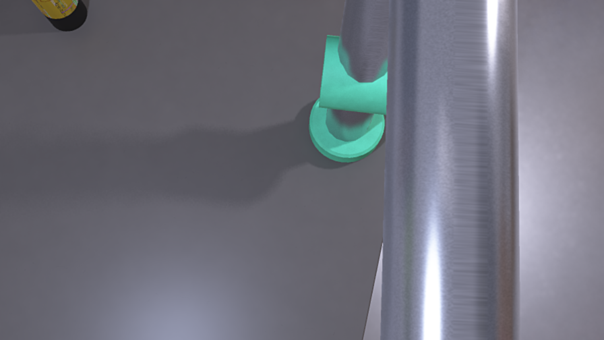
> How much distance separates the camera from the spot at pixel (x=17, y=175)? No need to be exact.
32 inches
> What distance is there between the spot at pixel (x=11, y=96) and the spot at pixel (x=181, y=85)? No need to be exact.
10 inches
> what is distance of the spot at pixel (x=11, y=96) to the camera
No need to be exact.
33 inches
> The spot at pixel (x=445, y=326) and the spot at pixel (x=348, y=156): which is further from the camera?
the spot at pixel (x=348, y=156)
